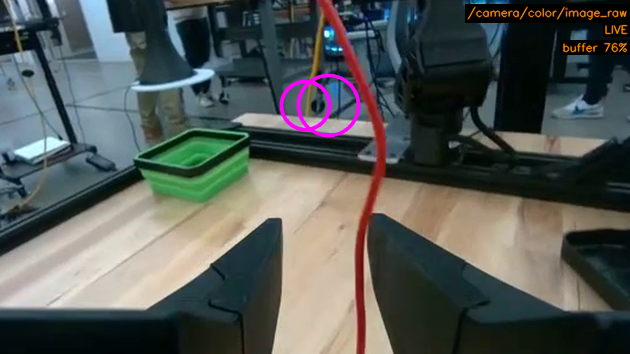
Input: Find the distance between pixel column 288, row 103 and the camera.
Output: 298 cm
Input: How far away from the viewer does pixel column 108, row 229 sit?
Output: 42 cm
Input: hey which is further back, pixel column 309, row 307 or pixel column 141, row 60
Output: Pixel column 141, row 60
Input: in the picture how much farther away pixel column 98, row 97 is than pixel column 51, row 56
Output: 126 cm
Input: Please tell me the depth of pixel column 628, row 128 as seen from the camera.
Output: 233 cm
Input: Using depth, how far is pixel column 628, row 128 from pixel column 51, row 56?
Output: 383 cm
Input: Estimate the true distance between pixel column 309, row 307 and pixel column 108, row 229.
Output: 26 cm
